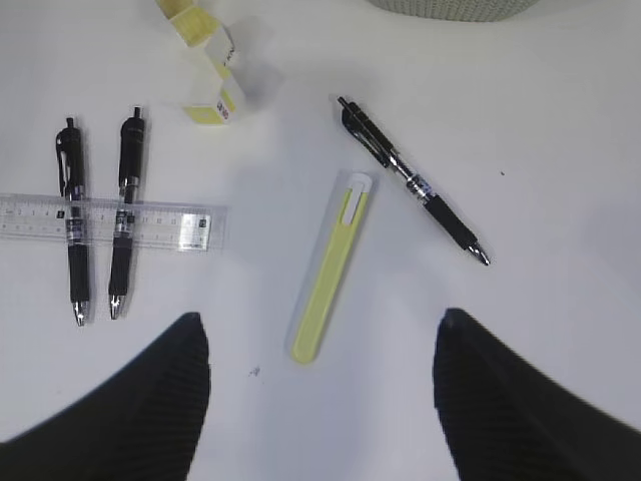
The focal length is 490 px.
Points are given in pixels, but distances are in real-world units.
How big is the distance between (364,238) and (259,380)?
0.113 meters

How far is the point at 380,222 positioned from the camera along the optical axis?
325 mm

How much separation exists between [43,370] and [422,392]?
251 millimetres

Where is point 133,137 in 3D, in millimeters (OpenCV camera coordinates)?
(-131, -58, 345)

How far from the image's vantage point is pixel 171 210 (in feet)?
1.097

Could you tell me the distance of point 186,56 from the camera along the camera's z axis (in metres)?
0.361

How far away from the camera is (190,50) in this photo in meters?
0.361

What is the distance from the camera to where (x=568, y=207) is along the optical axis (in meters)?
0.314

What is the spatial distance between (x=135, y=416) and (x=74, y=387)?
0.978ft

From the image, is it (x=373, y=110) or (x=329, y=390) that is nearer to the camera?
(x=329, y=390)

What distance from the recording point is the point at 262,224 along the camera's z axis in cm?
33.4

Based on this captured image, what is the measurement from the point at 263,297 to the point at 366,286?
6.8 cm

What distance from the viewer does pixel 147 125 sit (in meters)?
0.355

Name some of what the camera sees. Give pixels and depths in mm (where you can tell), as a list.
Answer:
- yellow-green knife (331, 265): 317 mm
- clear ruler (111, 223)

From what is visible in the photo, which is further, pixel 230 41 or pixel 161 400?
pixel 230 41

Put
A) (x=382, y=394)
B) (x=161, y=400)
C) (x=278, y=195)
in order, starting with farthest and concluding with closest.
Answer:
(x=278, y=195) → (x=382, y=394) → (x=161, y=400)

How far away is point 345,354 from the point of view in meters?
0.314

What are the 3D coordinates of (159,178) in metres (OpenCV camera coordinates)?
(-0.115, -0.030, 0.348)
